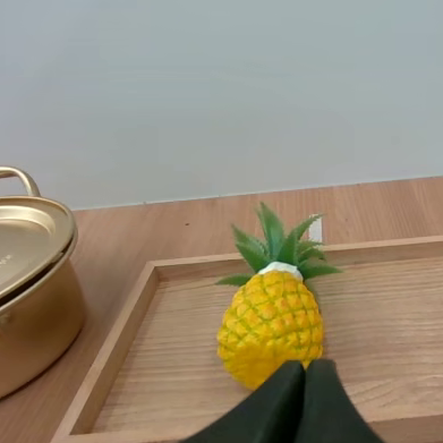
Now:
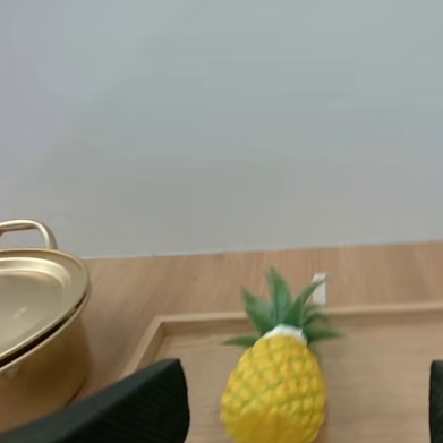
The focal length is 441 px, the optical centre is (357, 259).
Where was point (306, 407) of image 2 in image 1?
[303, 340]
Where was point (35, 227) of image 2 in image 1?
[15, 174]
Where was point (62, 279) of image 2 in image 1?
[48, 225]
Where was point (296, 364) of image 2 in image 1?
[291, 298]
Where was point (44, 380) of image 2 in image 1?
[38, 326]
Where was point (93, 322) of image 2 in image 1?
[87, 272]
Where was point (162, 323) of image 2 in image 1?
[155, 268]
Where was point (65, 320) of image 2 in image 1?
[52, 264]
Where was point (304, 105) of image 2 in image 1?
[289, 33]
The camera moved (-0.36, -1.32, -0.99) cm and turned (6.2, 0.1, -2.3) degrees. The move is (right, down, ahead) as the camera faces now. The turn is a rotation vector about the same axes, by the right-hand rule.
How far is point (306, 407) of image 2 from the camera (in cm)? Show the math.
In image 1: (303, 340)
Lens distortion: small
Without the rotation = (303, 340) rotated by (-6.2, -0.1, 2.3) degrees = (297, 388)
Parallax in y = 388 - 407 = -19 px
Pixels from centre = 388 - 259 = 129 px
Depth = (focal length * move down - pixels from centre * move ahead) / parallax = (441 * (-1.32) - 129 * (-0.99)) / (-19) = (-582.12 - (-127.71)) / (-19) = -454.41 / (-19) = 23.9 cm
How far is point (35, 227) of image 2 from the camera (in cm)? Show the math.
In image 1: (15, 174)
Lens distortion: too large to triangulate
Estimated depth: about 35.5 cm
